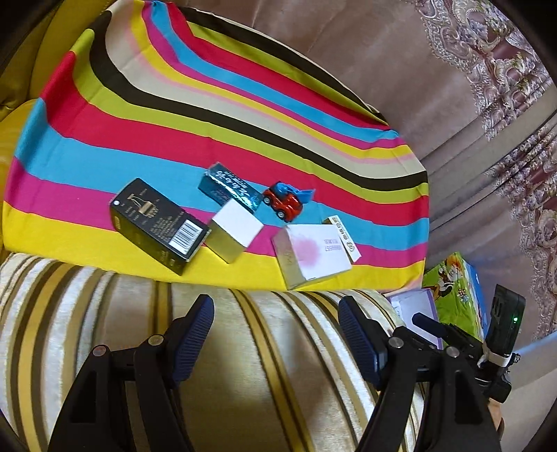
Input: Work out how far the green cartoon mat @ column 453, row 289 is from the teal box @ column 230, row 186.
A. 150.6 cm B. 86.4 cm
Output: B
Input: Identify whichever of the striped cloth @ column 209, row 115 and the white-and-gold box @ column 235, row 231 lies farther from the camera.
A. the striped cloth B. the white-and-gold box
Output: A
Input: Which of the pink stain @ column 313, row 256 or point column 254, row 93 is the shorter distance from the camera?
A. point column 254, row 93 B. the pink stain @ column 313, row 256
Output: B
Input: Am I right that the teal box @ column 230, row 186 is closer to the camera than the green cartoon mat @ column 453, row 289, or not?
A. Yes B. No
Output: A
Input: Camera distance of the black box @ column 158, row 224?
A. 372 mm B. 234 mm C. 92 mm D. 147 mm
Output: D
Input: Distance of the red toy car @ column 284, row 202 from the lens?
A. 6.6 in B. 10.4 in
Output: B
